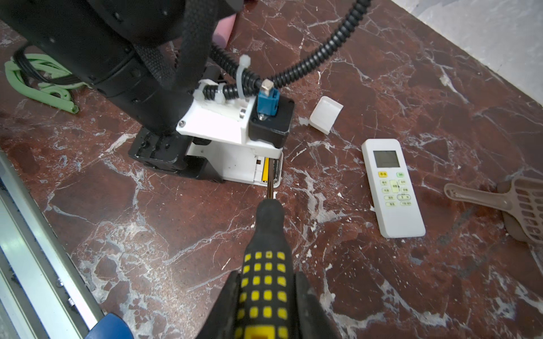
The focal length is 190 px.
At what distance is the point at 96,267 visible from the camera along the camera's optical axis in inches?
8.59

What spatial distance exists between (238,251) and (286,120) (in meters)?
0.166

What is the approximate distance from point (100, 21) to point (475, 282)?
17.59 inches

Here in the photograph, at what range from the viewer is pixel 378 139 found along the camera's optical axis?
285 mm

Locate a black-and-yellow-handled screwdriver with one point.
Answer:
(266, 229)

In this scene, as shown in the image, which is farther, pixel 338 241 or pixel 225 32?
pixel 225 32

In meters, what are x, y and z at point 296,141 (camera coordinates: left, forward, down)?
(-0.049, 0.291, -0.041)

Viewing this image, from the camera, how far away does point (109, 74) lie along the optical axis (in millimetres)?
121

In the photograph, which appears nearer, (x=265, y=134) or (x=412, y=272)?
(x=265, y=134)

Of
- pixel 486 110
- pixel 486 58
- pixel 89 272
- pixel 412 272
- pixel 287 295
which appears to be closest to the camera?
pixel 287 295

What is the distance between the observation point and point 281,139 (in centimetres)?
14.4

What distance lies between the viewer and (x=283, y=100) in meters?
0.147

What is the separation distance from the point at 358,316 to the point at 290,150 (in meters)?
0.212

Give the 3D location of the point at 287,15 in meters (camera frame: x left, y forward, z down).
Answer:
(-0.046, 0.380, -0.289)

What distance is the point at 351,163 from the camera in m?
0.288

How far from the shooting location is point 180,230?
23.8 cm

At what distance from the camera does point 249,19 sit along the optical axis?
367mm

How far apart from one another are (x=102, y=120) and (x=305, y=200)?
1.017 ft
